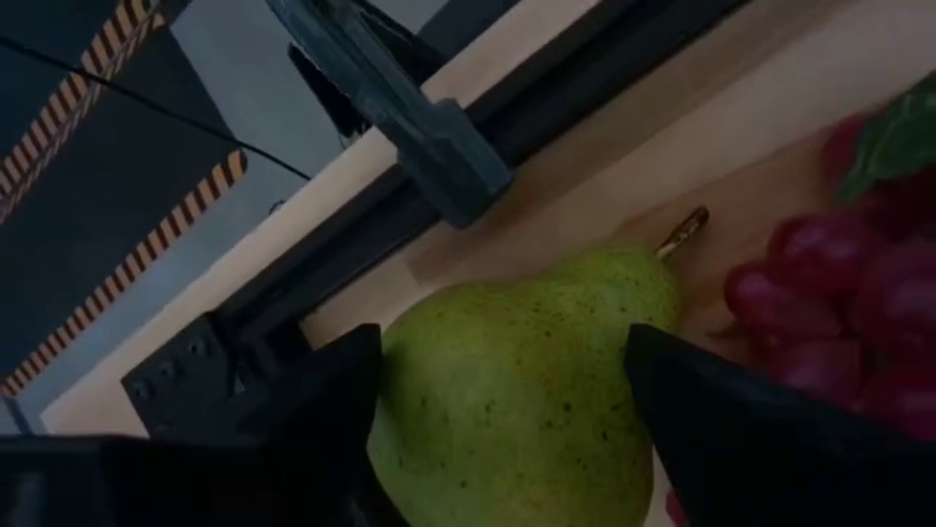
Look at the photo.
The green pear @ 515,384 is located 0.7 inches from the end effector's fingertips.
